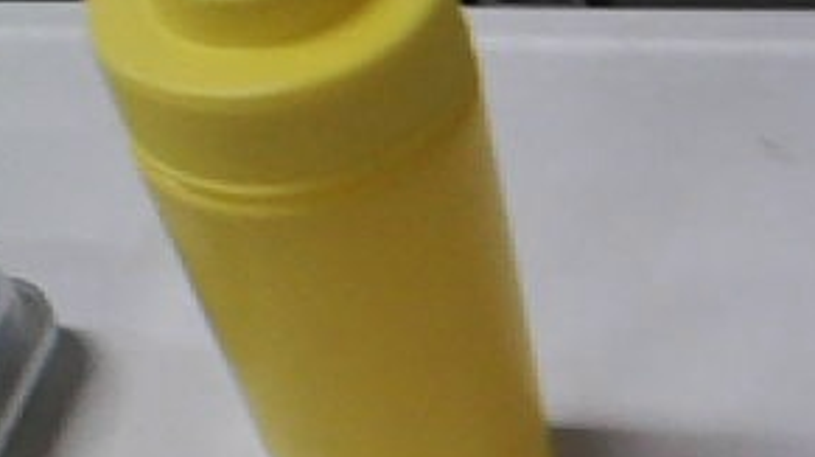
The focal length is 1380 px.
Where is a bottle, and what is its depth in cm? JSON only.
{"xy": [281, 35], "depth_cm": 21.0}
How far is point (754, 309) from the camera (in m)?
0.39
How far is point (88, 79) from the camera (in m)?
0.48
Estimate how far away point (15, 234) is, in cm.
43.1
